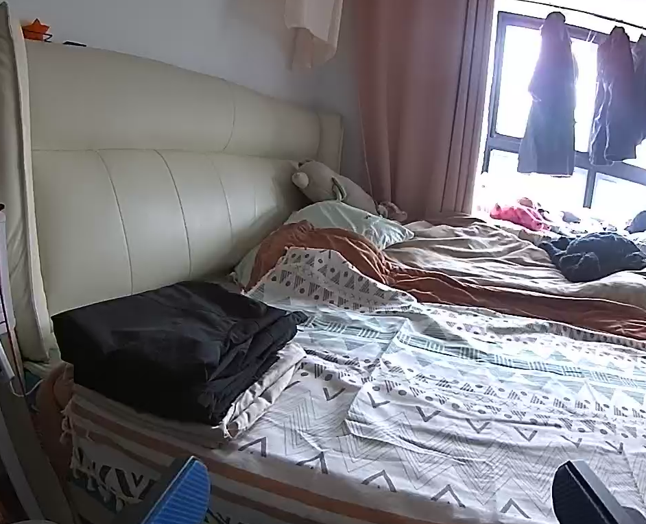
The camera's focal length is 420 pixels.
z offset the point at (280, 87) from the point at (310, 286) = 2.3 ft
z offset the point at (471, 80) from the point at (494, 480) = 4.6 ft
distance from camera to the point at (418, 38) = 6.1 ft
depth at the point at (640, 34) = 5.7 ft
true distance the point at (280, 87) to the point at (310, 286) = 3.7 ft
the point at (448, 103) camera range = 6.2 ft
